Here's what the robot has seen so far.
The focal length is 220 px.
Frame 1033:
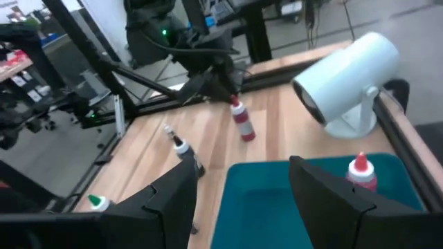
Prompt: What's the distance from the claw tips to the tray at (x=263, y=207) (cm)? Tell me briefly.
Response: Something like 31.7 cm.

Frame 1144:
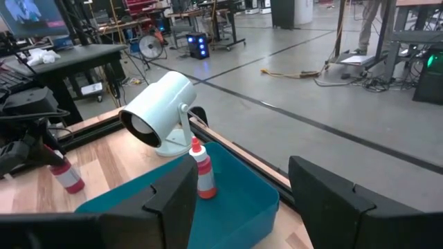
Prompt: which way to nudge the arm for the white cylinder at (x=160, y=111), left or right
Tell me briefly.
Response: I'd say left.

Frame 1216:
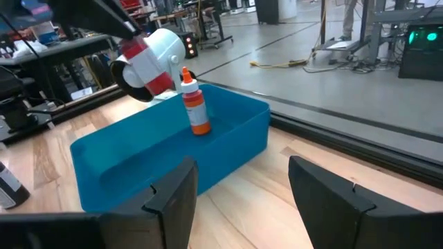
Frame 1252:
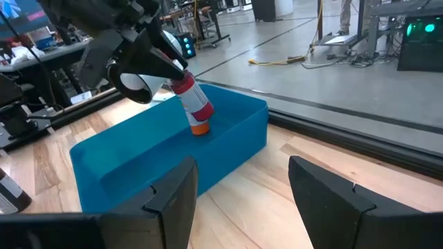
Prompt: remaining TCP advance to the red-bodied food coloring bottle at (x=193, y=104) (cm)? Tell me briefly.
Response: The red-bodied food coloring bottle at (x=193, y=104): 22.0 cm.

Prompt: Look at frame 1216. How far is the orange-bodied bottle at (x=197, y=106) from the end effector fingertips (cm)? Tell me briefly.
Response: About 28.0 cm straight-line.

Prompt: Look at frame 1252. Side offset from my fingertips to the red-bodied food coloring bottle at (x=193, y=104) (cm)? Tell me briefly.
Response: I'd say 5.4 cm to the left.

